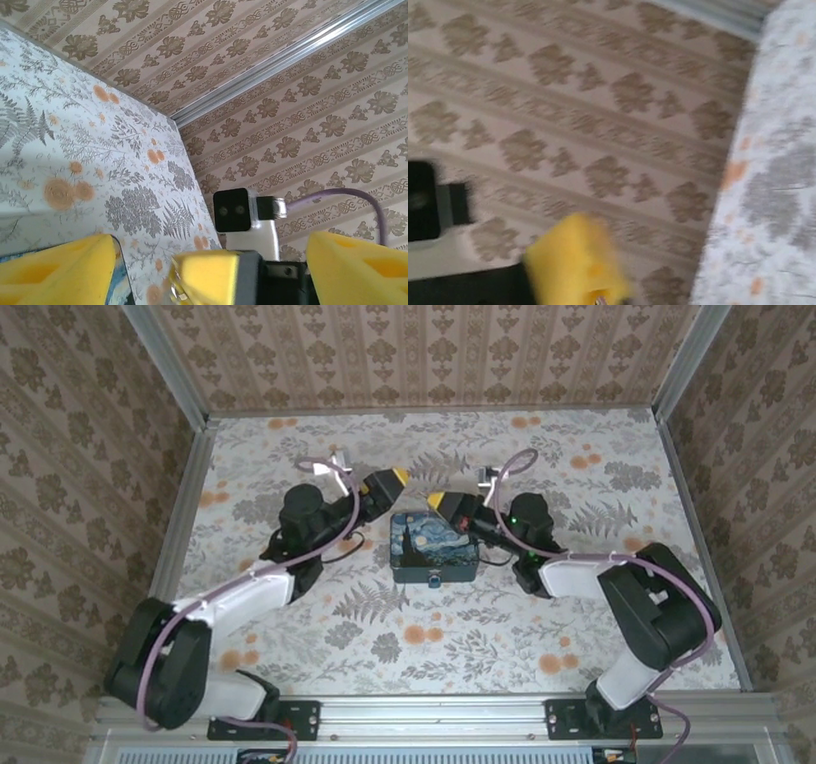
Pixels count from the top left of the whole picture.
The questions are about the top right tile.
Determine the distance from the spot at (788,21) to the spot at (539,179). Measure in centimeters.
41.9 cm
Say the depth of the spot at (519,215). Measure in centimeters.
69.9 cm
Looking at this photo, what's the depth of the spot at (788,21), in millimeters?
607 mm
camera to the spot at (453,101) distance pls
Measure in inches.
27.9 in
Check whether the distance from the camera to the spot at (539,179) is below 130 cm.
Yes
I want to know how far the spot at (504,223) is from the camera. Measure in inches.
27.4 in
